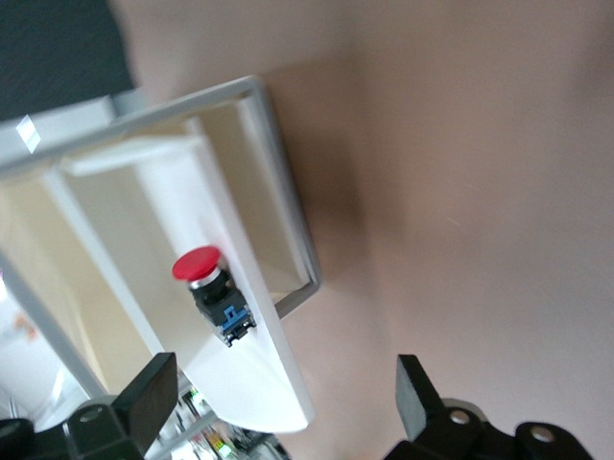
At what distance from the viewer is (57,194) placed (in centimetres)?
31.8

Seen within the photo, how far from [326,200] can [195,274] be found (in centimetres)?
18.3

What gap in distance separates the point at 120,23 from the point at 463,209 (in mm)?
681

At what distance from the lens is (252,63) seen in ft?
1.32

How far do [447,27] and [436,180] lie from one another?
106mm

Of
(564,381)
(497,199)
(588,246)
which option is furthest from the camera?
(564,381)

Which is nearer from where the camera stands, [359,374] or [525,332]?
[525,332]

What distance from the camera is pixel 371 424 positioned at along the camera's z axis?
0.61 meters

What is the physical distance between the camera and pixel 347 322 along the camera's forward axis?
0.51 meters

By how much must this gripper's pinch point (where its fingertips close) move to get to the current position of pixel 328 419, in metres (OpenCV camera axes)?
(0.049, 0.329, 0.617)

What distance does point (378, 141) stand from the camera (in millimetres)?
314

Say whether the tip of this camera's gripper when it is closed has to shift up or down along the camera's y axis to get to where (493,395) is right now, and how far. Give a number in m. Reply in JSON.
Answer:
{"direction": "down", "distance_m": 0.090}

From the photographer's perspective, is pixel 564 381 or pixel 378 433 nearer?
pixel 564 381

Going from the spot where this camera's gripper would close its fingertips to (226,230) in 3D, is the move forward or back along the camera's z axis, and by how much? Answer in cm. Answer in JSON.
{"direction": "forward", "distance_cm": 9.1}

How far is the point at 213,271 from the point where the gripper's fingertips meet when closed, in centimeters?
14.1

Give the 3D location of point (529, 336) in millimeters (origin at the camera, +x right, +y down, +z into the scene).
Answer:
(170, 80, 286)

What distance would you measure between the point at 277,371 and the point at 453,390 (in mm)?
201

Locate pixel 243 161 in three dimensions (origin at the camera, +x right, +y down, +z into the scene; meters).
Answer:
(-0.081, -0.088, 0.450)

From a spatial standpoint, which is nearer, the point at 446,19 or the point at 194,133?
the point at 446,19

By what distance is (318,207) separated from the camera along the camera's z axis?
434 millimetres

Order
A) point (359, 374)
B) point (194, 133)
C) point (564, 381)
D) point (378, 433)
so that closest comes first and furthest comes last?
point (564, 381), point (194, 133), point (359, 374), point (378, 433)

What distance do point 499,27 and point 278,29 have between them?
0.682ft

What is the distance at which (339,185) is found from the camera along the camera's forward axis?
383mm

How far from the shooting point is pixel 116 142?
0.33 metres

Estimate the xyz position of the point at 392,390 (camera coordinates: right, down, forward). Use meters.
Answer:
(0.112, 0.211, 0.499)

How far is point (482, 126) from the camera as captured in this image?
9.43 inches

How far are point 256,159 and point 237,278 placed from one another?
0.20m
